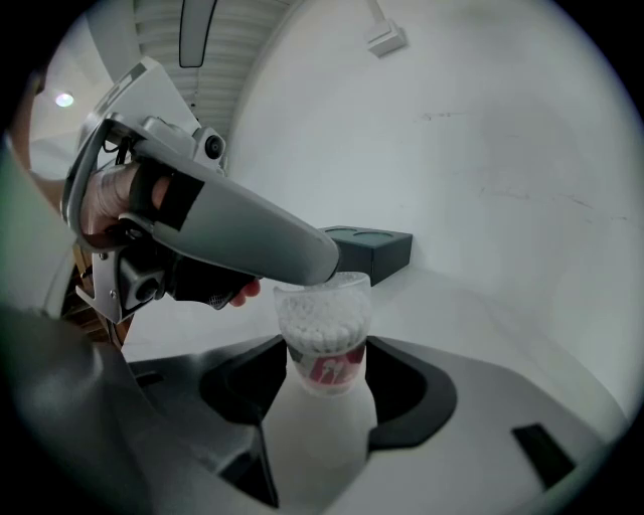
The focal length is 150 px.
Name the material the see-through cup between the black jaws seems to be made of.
Clear plastic
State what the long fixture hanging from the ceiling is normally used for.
Lighting the room
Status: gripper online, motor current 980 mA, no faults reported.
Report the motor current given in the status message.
980 mA
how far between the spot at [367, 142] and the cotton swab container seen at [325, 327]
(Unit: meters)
0.421
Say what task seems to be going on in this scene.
Gripping a cup of cotton swabs
